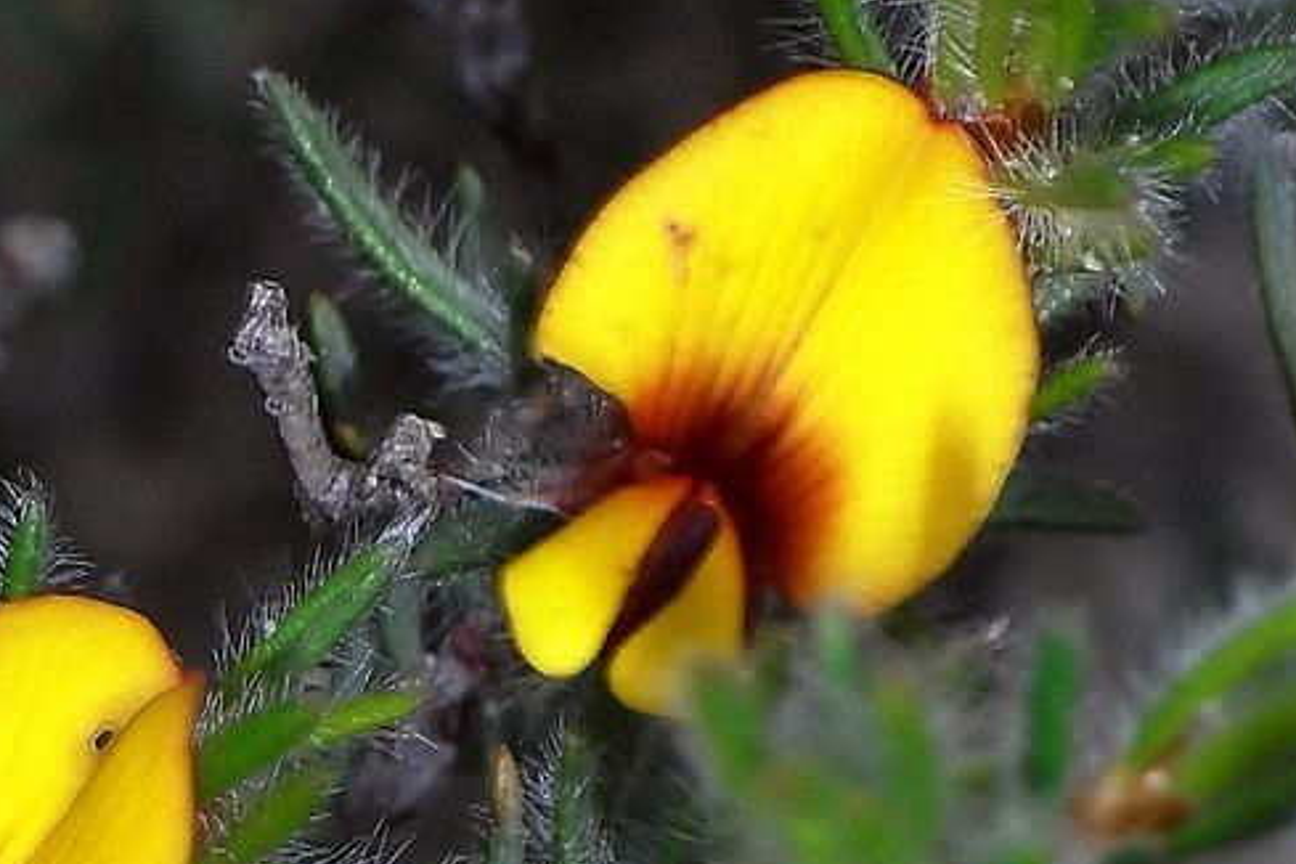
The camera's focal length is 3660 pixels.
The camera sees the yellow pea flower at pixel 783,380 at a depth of 0.07 m.
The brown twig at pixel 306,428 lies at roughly 0.08 m from the camera.
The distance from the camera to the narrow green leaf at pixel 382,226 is 0.08 m.
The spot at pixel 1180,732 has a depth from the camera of 0.06 m.
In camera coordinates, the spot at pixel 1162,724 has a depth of 0.06 m.
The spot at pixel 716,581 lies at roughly 0.07 m from the camera.
